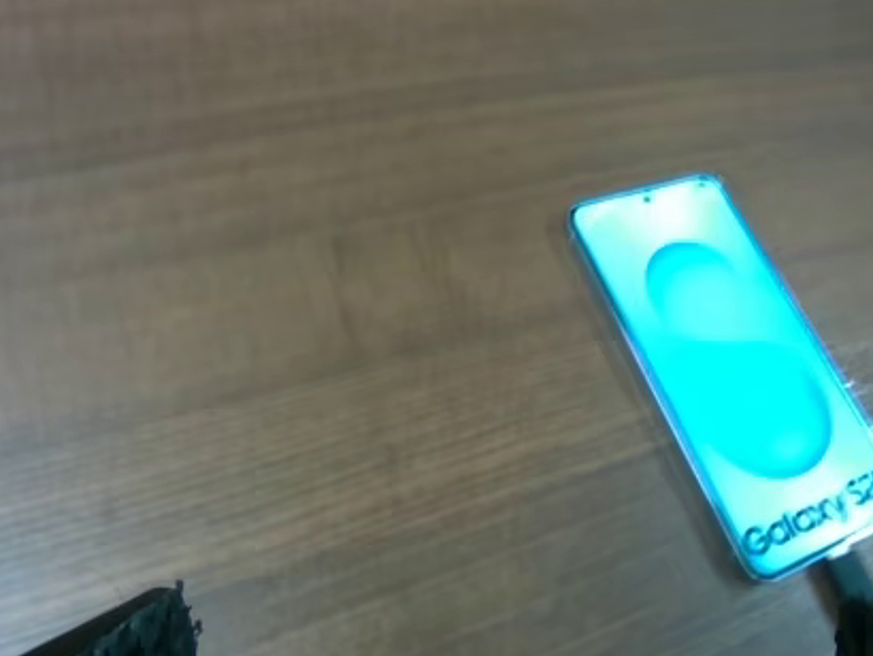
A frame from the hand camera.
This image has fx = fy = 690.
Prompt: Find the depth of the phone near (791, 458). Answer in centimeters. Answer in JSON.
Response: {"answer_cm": 23.0}

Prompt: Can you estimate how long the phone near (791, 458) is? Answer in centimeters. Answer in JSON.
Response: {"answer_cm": 14.8}

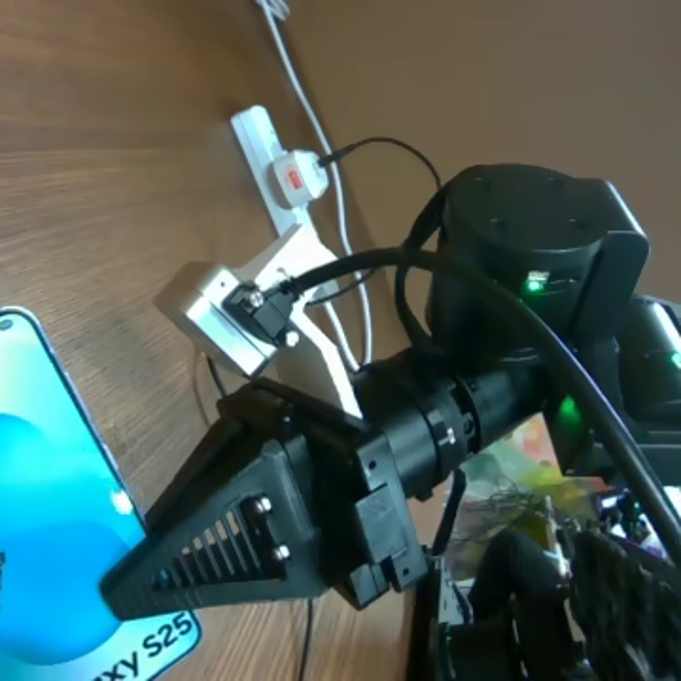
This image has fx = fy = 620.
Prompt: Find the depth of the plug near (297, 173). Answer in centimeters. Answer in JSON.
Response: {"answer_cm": 56.7}

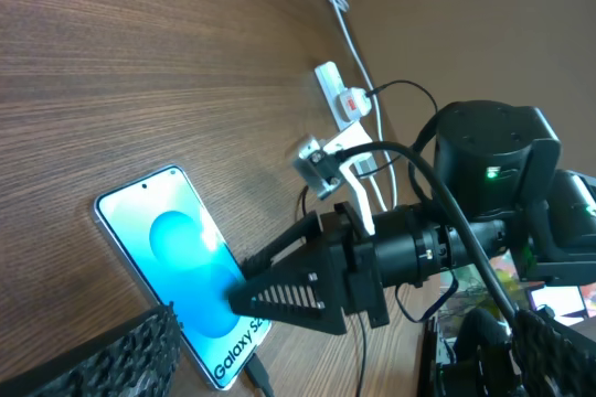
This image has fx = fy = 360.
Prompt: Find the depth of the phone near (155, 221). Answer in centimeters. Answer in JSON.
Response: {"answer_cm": 22.6}

